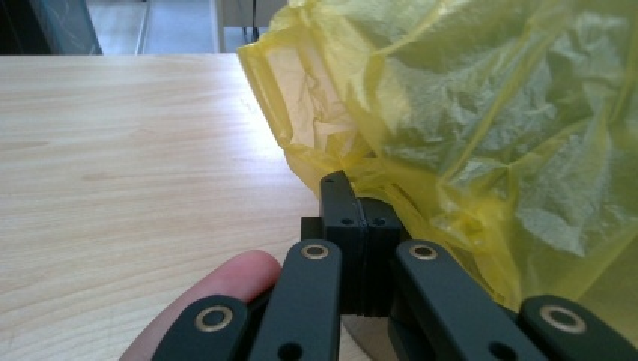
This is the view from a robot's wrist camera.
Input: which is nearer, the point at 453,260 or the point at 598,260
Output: The point at 453,260
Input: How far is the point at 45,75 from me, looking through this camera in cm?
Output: 36.1 cm
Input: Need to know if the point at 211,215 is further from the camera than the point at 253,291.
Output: Yes
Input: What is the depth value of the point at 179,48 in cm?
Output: 193.3 cm
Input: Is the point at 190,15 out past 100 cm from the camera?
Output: Yes
